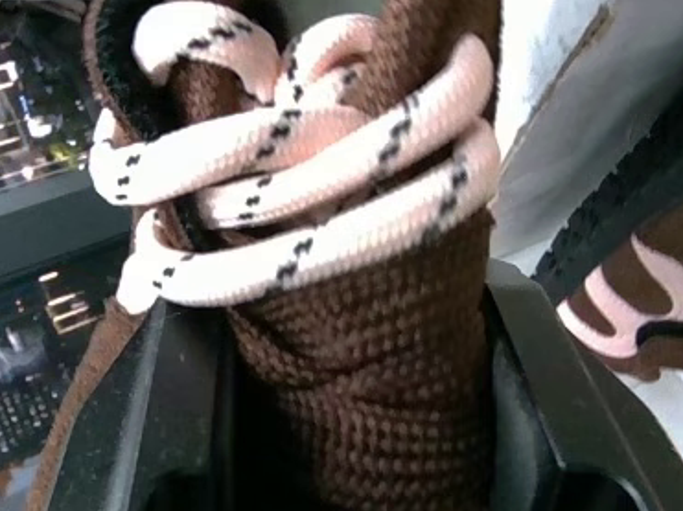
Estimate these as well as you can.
The shoe at (x=330, y=214) lies at roughly 6.4 centimeters from the camera.
The 3D distance between the spot at pixel (x=297, y=410) and the shoe at (x=330, y=214) comes to 1.9 centimeters.
The spot at pixel (x=155, y=50) has a depth from the camera of 6.7 centimeters.
In this image, the depth of the spot at pixel (x=416, y=361) is roughly 6.7 centimeters.
The straight-line distance between the spot at pixel (x=166, y=24) and the spot at pixel (x=455, y=6) is 2.6 centimeters.
The Euclidean distance from the spot at pixel (x=155, y=50) to the spot at pixel (x=416, y=361) measures 3.8 centimeters.
Going straight from the spot at pixel (x=291, y=471) to the spot at pixel (x=343, y=320) covers 1.7 centimeters.
The spot at pixel (x=166, y=24) appears at a camera distance of 6.7 centimeters.
